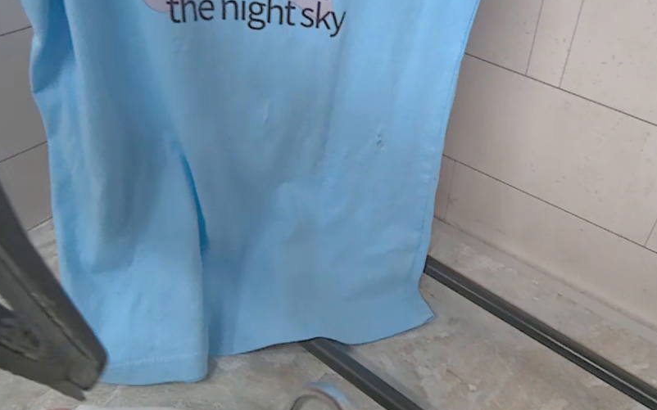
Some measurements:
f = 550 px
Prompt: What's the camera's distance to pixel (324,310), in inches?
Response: 22.5

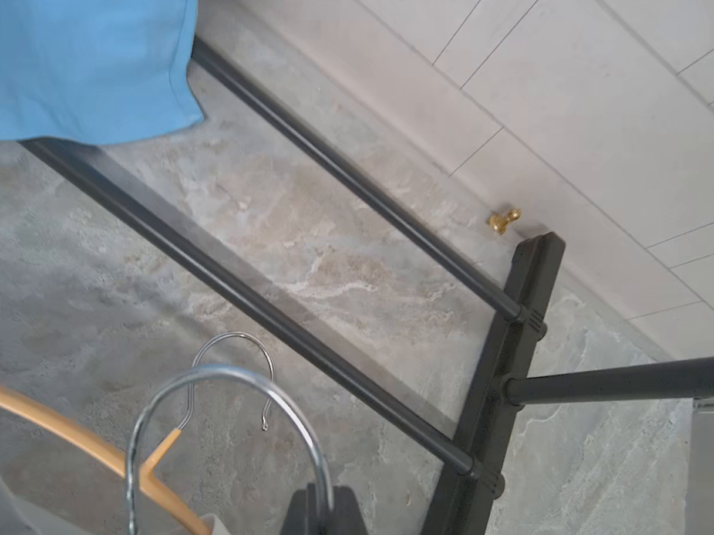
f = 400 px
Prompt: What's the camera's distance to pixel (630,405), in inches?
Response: 19.6

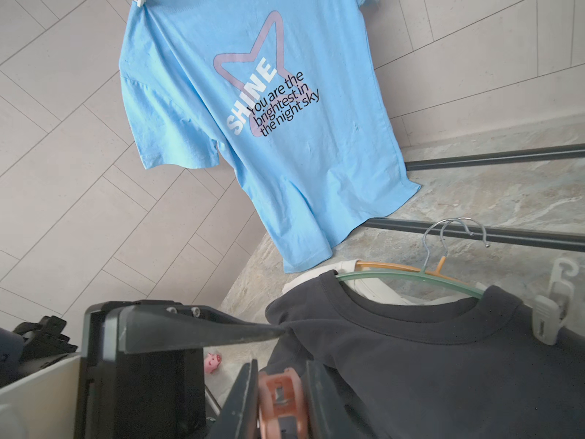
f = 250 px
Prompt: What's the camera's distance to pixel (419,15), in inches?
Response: 18.3

